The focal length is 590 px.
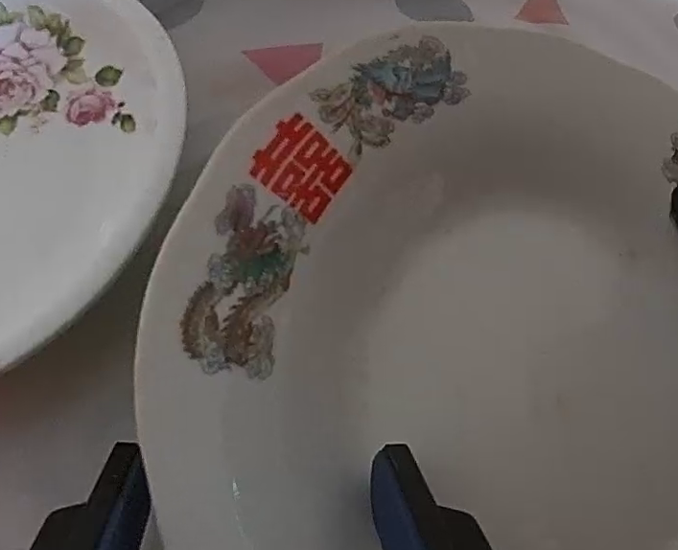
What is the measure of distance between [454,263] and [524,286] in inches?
0.83

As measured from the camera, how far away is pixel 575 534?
131mm

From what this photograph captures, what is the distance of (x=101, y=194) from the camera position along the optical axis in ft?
0.49

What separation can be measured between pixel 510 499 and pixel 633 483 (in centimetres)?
3.8

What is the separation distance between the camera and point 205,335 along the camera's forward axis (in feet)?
0.37

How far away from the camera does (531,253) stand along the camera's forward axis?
0.518ft

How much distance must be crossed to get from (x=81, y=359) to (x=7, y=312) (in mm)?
24

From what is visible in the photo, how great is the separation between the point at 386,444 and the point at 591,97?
0.12 meters

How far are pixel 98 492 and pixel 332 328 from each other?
0.209 ft

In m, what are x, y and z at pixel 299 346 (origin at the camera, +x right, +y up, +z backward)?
(-0.008, -0.015, -0.126)

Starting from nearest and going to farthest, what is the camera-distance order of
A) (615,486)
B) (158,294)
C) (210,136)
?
(158,294) < (615,486) < (210,136)

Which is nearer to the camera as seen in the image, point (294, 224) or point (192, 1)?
point (294, 224)

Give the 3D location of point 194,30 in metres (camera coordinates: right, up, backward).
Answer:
(-0.048, 0.085, -0.186)

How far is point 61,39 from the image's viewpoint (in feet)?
0.55

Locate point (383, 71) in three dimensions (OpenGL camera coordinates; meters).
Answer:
(0.012, 0.052, -0.143)

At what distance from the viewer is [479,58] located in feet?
0.50

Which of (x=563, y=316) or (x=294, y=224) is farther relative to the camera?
(x=563, y=316)

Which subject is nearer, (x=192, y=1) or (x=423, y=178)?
(x=423, y=178)

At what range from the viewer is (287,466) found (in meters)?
0.11

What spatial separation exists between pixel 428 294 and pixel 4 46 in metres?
0.16

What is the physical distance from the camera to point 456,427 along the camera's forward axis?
0.450ft

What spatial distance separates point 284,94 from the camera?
0.13 metres

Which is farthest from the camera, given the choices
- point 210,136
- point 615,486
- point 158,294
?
point 210,136
